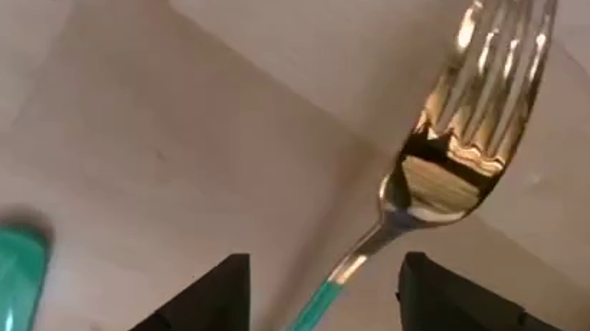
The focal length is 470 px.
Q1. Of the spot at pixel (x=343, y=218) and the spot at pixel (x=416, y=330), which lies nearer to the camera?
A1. The spot at pixel (x=416, y=330) is nearer the lens.

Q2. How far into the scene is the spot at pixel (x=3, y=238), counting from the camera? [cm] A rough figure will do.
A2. That's 13 centimetres.

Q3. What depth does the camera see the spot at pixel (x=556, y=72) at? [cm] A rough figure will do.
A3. That's 13 centimetres.

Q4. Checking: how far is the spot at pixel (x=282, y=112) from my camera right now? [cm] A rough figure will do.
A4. Roughly 12 centimetres from the viewpoint.

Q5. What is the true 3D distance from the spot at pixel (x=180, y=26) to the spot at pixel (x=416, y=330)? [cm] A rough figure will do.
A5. About 8 centimetres, straight-line.

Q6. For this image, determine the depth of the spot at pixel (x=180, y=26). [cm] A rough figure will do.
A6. Looks like 11 centimetres.

